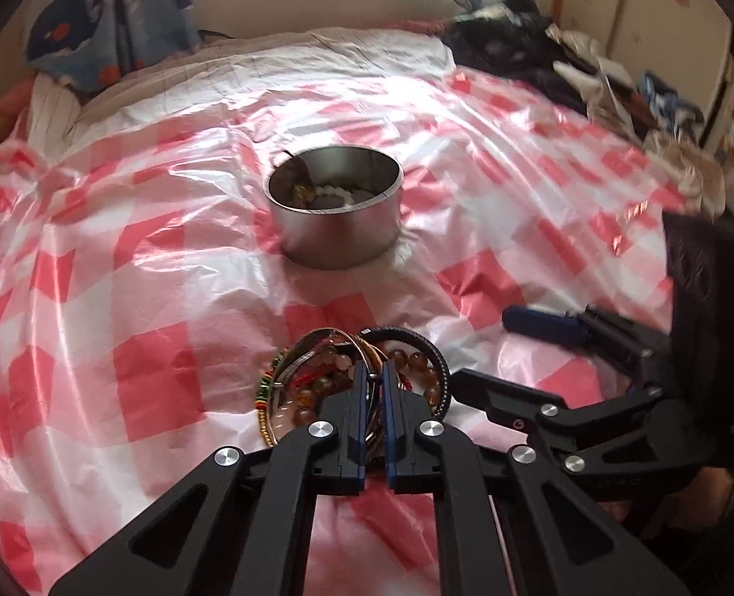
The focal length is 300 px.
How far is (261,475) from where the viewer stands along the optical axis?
66 mm

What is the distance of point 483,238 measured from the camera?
0.23m

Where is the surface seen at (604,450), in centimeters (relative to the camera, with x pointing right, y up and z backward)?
(7.7, -5.0, -6.6)

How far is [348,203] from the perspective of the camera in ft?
0.79

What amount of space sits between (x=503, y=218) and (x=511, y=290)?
0.245 ft

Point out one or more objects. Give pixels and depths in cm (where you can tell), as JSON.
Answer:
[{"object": "round metal tin", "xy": [337, 224], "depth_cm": 17.9}, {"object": "black braided bracelet", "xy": [433, 361]}, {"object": "thin silver bangle", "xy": [322, 336]}]

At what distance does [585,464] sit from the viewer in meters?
0.06

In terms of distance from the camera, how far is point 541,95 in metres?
0.50

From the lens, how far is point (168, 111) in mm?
383

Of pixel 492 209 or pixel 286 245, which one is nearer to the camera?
pixel 286 245

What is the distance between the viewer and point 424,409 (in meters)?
0.09

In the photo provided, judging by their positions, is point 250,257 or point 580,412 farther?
point 250,257

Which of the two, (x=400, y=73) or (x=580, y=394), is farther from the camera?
(x=400, y=73)

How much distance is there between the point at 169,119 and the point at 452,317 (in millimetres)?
432

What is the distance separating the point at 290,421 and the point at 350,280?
10.1 centimetres

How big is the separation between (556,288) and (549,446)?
0.16 metres

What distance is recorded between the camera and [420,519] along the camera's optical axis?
0.333 feet

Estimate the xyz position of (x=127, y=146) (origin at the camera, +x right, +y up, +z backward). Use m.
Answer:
(-0.326, 0.204, -0.275)
